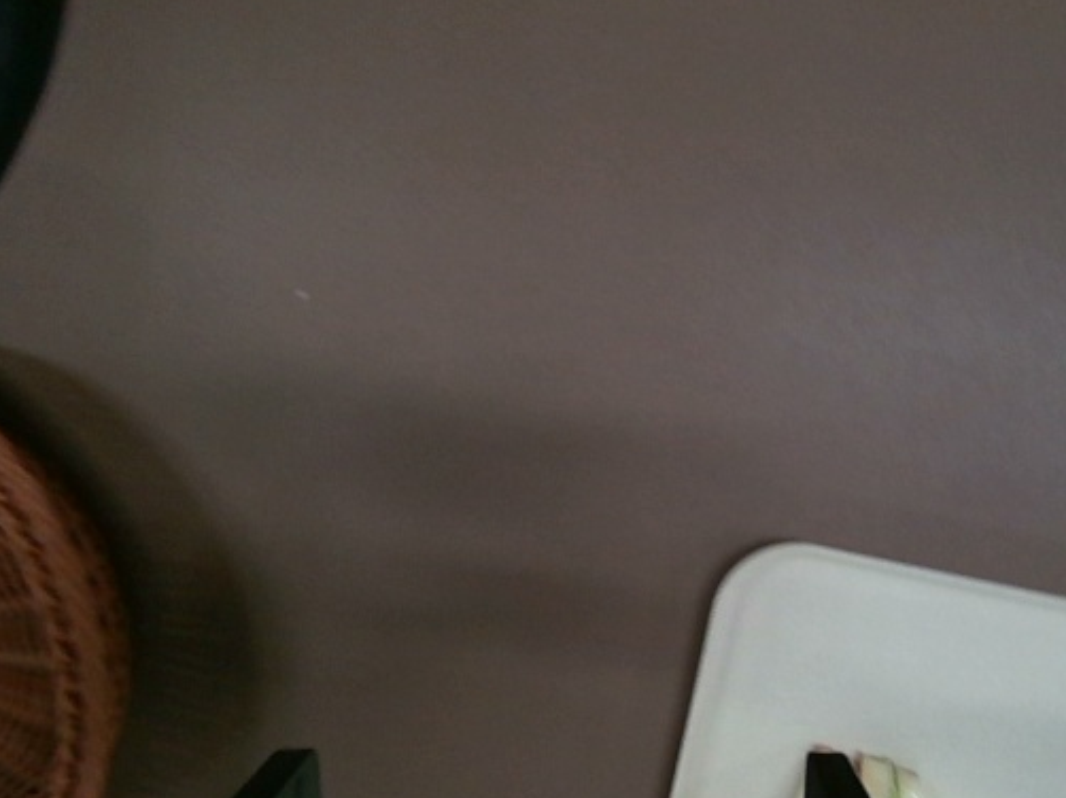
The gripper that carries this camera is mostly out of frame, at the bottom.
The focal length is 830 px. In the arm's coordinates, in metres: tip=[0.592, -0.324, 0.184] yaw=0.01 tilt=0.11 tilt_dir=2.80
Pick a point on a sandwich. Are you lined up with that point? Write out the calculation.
Sandwich: at (897, 790)
Spot straight below the gripper: (642, 565)
Error right in the image ≈ 0.106 m
Error up in the image ≈ -0.094 m
Image right, in the arm's axes = (cos(yaw), sin(yaw)) = (cos(0.01), sin(0.01)) = (1.000, 0.010)
Image up, in the arm's axes = (-sin(yaw), cos(yaw)) = (-0.010, 1.000)
Move = error right × image right + error up × image up = 0.106 × (1.000, 0.010) + (-0.094) × (-0.010, 1.000) = (0.107, -0.093) m
Goal = tip + move = (0.592, -0.324) + (0.107, -0.093) = (0.699, -0.417) m
Distance to move = √(0.107² + (-0.093)²) = 0.142 m
Lined up (within 0.02 m)? 0.142 ≥ 0.02, so no
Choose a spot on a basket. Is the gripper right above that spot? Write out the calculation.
Basket: at (9, 678)
Spot straight below the gripper: (642, 565)
Error right in the image ≈ -0.281 m
Error up in the image ≈ -0.050 m
Image right, in the arm's axes = (cos(yaw), sin(yaw)) = (cos(0.01), sin(0.01)) = (1.000, 0.010)
Image up, in the arm's axes = (-sin(yaw), cos(yaw)) = (-0.010, 1.000)
Move = error right × image right + error up × image up = -0.281 × (1.000, 0.010) + (-0.050) × (-0.010, 1.000) = (-0.281, -0.053) m
Goal = tip + move = (0.592, -0.324) + (-0.281, -0.053) = (0.311, -0.377) m
Distance to move = √((-0.281)² + (-0.053)²) = 0.286 m
Lined up (within 0.02 m)? 0.286 ≥ 0.02, so no
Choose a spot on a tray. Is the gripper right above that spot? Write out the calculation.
Tray: at (1050, 699)
Spot straight below the gripper: (642, 565)
Error right in the image ≈ 0.166 m
Error up in the image ≈ -0.055 m
Image right, in the arm's axes = (cos(yaw), sin(yaw)) = (cos(0.01), sin(0.01)) = (1.000, 0.010)
Image up, in the arm's axes = (-sin(yaw), cos(yaw)) = (-0.010, 1.000)
Move = error right × image right + error up × image up = 0.166 × (1.000, 0.010) + (-0.055) × (-0.010, 1.000) = (0.167, -0.053) m
Goal = tip + move = (0.592, -0.324) + (0.167, -0.053) = (0.759, -0.377) m
Distance to move = √(0.167² + (-0.053)²) = 0.175 m
Lined up (within 0.02 m)? 0.175 ≥ 0.02, so no
